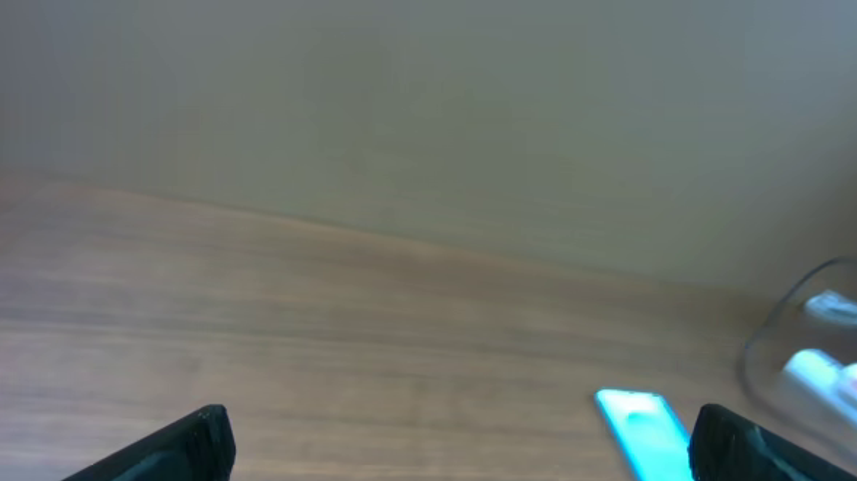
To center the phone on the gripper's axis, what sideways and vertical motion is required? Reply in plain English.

Needs 0.155m to the right and 0.230m down to point at the phone.

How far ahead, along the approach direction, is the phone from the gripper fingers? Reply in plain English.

The phone is 0.219m ahead.

